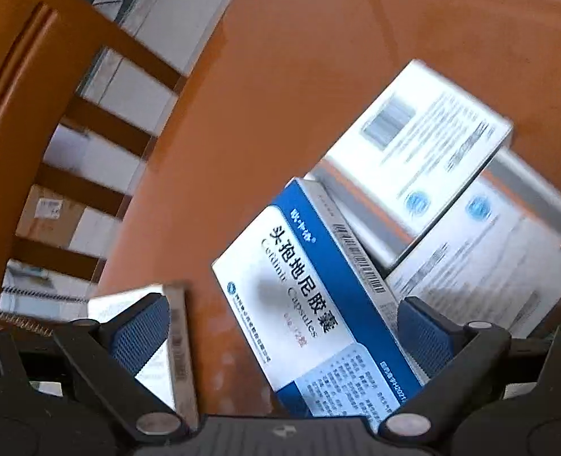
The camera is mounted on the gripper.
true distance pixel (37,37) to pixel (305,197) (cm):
35
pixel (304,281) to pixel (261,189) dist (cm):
8
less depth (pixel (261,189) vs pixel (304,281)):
pixel (304,281)
